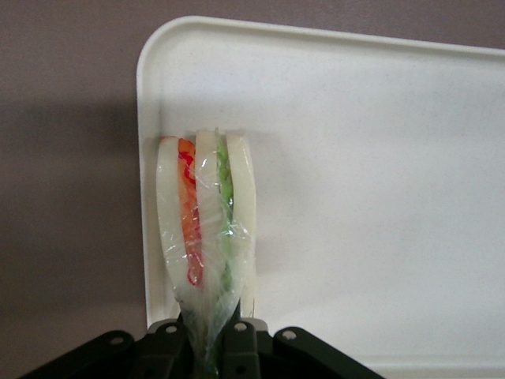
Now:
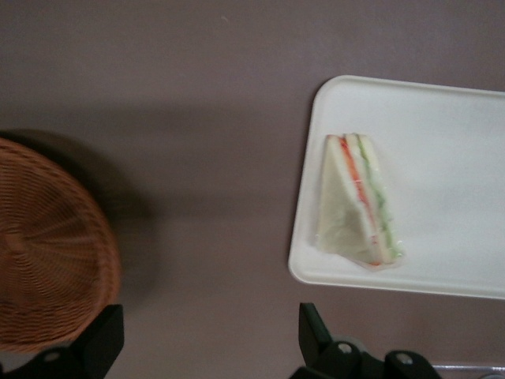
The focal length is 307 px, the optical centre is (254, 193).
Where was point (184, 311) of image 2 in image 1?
out of view
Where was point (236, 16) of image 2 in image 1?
out of view
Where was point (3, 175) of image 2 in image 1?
out of view
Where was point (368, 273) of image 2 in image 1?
hidden
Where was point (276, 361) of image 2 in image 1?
out of view
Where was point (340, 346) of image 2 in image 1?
on the gripper
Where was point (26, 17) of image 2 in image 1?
out of view
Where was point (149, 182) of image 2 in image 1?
out of view
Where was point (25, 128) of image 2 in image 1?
out of view
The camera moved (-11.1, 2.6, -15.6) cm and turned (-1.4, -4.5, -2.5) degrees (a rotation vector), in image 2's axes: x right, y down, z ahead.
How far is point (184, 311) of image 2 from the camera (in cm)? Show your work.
In image 1: out of view, so can't triangulate
Estimated depth: about 44.2 cm
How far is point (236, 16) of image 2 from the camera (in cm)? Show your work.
In image 1: out of view, so can't triangulate
Estimated depth: about 31.3 cm
